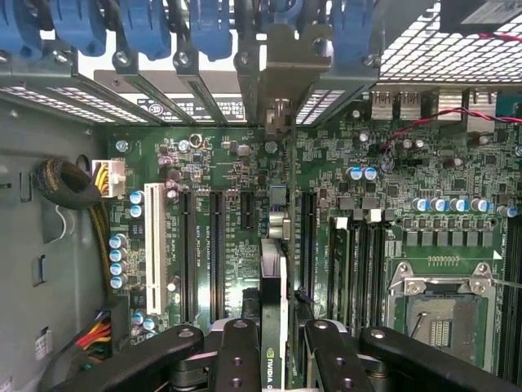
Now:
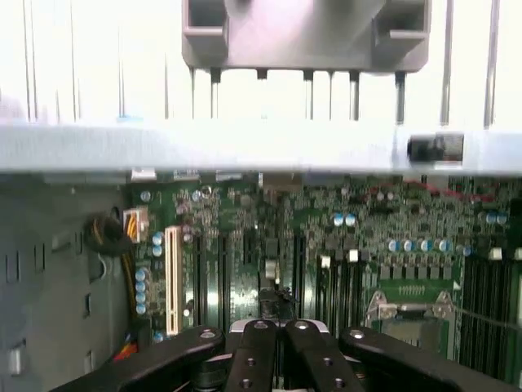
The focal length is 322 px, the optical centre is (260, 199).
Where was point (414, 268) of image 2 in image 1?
[447, 233]
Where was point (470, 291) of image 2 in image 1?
[514, 262]
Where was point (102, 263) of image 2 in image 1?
[61, 218]
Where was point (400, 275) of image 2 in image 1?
[431, 241]
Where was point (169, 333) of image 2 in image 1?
[150, 312]
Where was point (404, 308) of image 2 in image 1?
[434, 282]
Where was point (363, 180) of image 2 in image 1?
[385, 125]
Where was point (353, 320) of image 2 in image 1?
[374, 296]
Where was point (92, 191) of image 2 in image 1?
[47, 125]
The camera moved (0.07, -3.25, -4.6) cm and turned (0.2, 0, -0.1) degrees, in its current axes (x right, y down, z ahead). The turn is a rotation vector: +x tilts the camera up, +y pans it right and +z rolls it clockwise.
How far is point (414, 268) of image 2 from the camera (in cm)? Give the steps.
Match in image 1: (447, 233)
Lens distortion: small
Corrected for the turn = (447, 233) rotated by (-0.2, 0, 0.1) degrees = (447, 234)
Disparity in y = 234 − 268 = -34 px
Pixels from centre = 234 − 199 = 35 px
Depth = (focal length × move down − pixels from centre × move ahead) / disparity = (322 × (-3.25) − 35 × (-4.6)) / (-34) = (-1046.5 − (-161)) / (-34) = -885.5 / (-34) = 26.0 cm
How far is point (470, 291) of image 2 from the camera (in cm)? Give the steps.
Match in image 1: (514, 262)
Lens distortion: small
Corrected for the turn = (514, 262) rotated by (-0.2, 0, 0.1) degrees = (514, 264)
Disparity in x = 514 − 470 = 44 px
Pixels from centre = 514 − 260 = 254 px
Depth = (focal length × move right − pixels from centre × move ahead) / disparity = (322 × 0.07 − 254 × (-4.6)) / 44 = (22.54 − (-1168.4)) / 44 = 1190.94 / 44 = 27.1 cm
